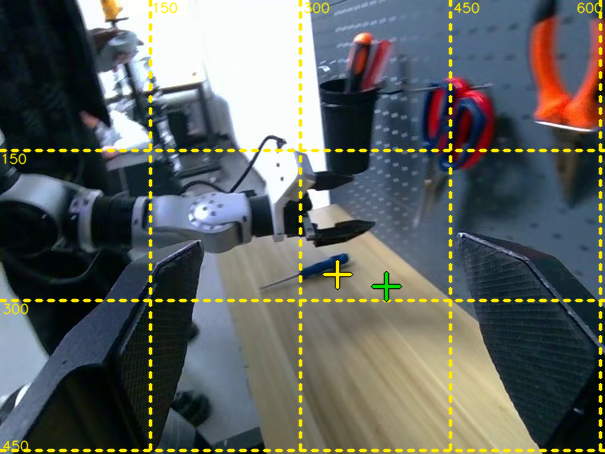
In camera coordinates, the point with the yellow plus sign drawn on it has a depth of 597 mm.
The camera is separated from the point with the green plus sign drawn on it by 549 mm.
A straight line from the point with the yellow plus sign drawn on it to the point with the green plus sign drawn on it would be 83 mm long.
